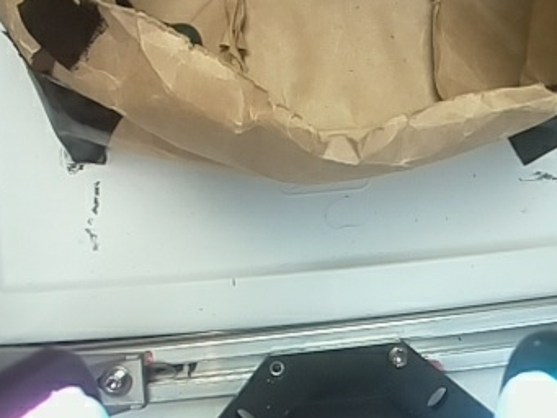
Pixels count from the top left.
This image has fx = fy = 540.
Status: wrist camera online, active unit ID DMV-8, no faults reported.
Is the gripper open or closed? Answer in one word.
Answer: Open
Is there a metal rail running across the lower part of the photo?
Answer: Yes, a silver metal rail runs across the lower part.
I'm wondering how far the point at (7, 190) is from the paper bag seen at (324, 111). Roughly is fine. Don't use digits.
Answer: seventeen centimetres
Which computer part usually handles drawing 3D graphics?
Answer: The graphics card (GPU)
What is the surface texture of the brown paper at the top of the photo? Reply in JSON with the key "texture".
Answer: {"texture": "crumpled"}
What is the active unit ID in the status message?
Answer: The active unit ID is DMV-8.
